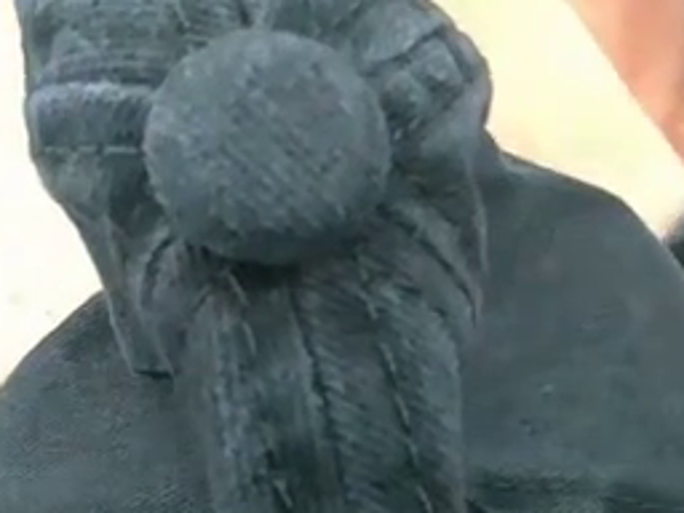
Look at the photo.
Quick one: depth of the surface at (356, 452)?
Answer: 6.1 cm
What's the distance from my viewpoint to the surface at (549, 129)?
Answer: 41.8 cm
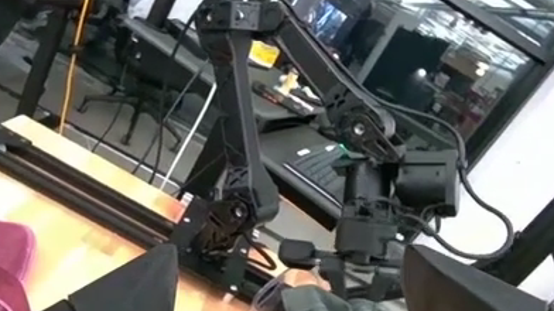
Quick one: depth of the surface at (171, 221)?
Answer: 72.9 cm
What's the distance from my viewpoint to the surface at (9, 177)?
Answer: 63.3 cm
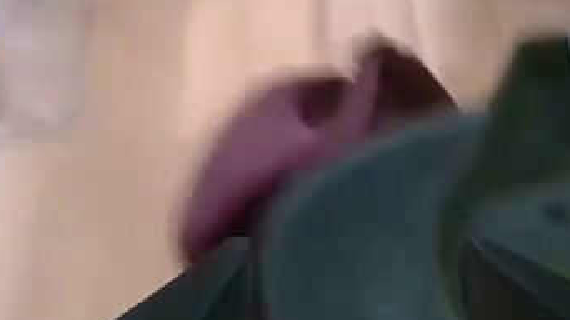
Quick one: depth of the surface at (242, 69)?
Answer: 43.1 cm
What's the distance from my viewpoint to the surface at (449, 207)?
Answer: 28.1 cm
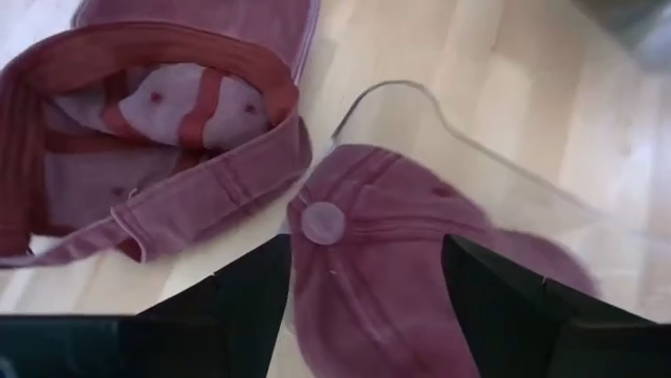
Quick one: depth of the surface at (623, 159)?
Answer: 33.4 cm
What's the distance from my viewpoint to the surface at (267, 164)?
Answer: 21.4 cm
